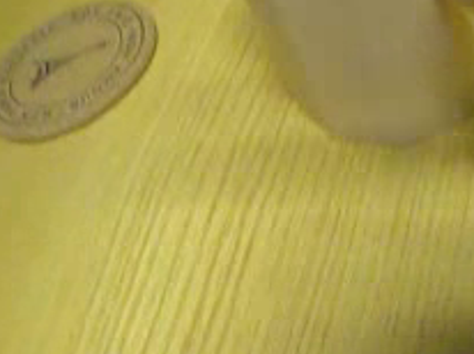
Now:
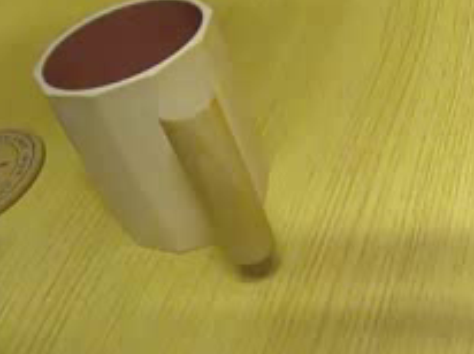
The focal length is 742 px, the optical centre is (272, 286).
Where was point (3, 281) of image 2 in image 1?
[143, 199]
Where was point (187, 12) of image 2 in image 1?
out of view
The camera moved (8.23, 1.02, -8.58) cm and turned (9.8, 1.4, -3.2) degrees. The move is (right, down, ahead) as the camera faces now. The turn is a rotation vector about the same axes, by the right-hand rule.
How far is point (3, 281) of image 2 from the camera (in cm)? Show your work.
Match in image 1: (143, 199)
Lens distortion: too large to triangulate
Estimated depth ≈ 35.8 cm
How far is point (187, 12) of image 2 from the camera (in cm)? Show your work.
Match in image 1: out of view, so can't triangulate
Estimated depth ≈ 30.2 cm
